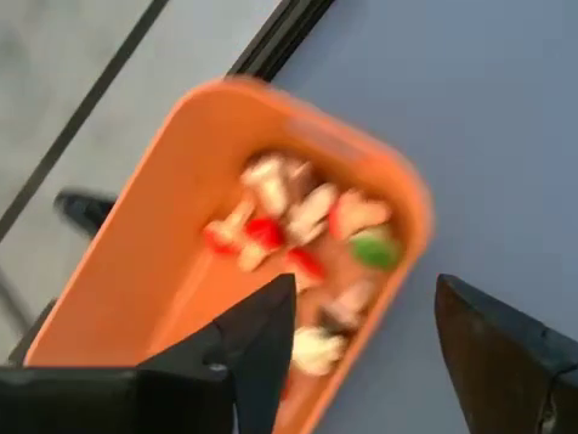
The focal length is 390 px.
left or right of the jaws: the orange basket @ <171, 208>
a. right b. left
b
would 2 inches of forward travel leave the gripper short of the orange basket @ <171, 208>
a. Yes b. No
a
